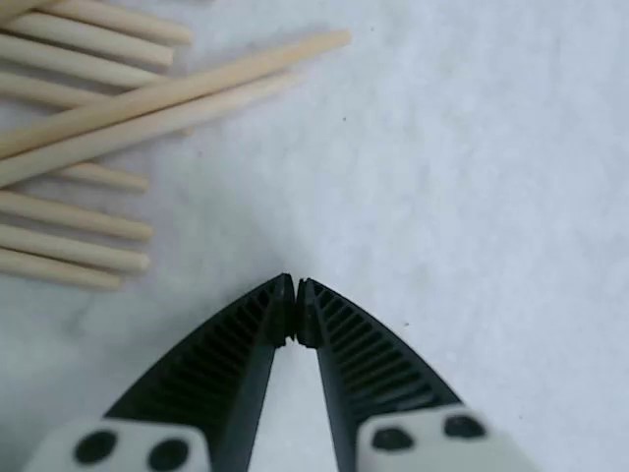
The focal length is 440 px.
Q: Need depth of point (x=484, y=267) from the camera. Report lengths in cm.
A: 16.2 cm.
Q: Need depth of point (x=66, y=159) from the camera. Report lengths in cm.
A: 11.3 cm.
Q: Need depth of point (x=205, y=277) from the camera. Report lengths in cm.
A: 13.7 cm.
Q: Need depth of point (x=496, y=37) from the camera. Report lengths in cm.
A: 15.8 cm.
